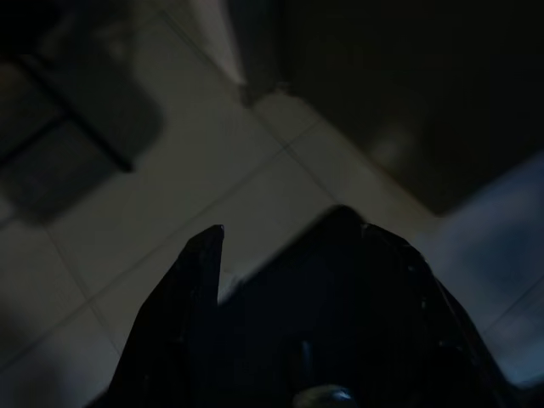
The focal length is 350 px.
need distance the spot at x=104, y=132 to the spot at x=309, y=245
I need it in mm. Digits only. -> 606
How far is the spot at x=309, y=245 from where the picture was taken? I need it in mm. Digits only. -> 797
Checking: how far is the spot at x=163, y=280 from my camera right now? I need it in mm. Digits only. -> 82
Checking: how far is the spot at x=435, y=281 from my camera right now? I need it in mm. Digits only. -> 79
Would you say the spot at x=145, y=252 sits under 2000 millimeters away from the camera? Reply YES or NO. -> YES
